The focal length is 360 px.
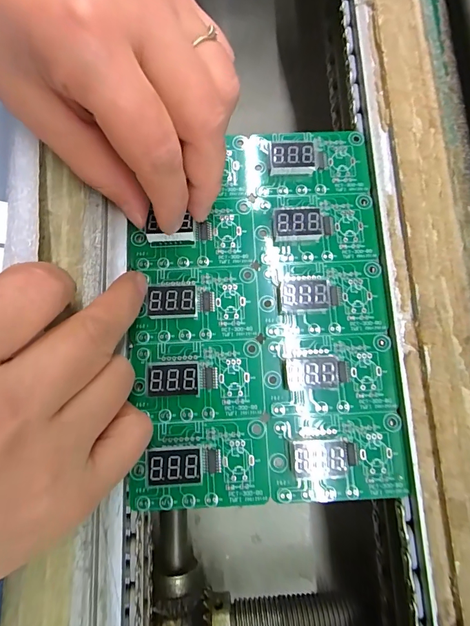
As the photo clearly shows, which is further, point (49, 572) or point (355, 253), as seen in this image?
point (355, 253)

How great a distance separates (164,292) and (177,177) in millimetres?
55

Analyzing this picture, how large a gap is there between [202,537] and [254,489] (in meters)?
0.126

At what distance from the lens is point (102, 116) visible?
117mm

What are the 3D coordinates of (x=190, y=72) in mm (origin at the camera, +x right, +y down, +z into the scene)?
(-15, -83, 125)

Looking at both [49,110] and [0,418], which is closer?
[0,418]

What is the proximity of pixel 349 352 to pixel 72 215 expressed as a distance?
0.147m

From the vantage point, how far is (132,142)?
12.1 cm

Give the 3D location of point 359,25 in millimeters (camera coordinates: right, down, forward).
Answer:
(71, -163, 206)

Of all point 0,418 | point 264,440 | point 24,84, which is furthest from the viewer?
point 264,440

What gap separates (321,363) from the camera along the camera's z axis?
165 mm

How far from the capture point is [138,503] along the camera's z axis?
16.0 cm

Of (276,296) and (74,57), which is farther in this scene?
(276,296)

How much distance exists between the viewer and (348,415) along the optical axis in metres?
0.168

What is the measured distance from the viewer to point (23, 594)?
0.142 m

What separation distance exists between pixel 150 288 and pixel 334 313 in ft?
0.291

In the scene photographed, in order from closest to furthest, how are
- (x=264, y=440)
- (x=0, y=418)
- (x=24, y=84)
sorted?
(x=0, y=418) → (x=24, y=84) → (x=264, y=440)

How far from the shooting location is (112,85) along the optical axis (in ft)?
0.364

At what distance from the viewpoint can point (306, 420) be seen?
6.58 inches

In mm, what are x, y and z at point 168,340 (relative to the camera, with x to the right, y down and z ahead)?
(-32, 13, 174)

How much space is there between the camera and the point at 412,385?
6.53 inches

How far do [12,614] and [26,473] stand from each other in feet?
0.277
